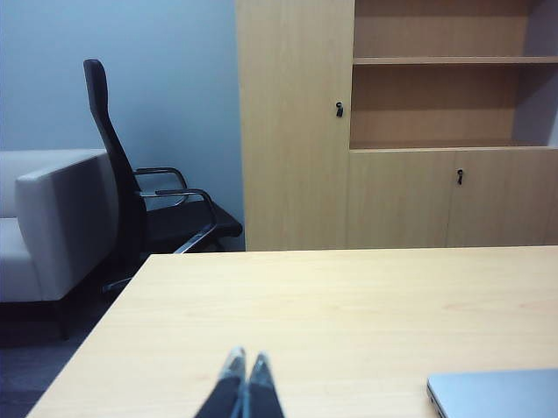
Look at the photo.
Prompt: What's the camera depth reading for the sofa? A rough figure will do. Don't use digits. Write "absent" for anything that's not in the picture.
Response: One hundred sixty-nine centimetres

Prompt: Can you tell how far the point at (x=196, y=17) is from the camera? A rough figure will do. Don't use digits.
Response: Two hundred fourteen centimetres

